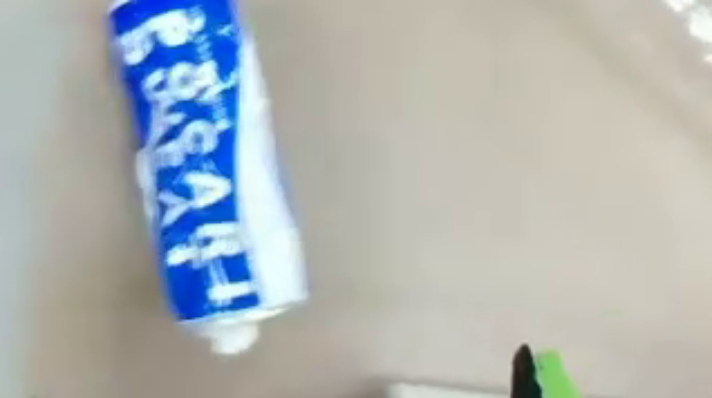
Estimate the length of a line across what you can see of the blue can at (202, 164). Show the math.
Actual size ≈ 5.3 cm
Opposite edges: (137, 179), (275, 148)
Apparent size = √((275 - 137)² + (179 - 148)²) = 141 px
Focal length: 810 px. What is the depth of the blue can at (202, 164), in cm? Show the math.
Depth = focal length × actual size / apparent size = 810 × 5.3 / 141 = 30.4 cm
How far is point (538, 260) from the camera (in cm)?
34.5
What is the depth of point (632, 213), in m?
0.35
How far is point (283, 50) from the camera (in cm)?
34.6
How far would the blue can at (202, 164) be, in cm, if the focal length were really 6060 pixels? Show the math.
Depth = focal length × actual size / apparent size = 6060 × 5.3 / 141 = 227.8 cm
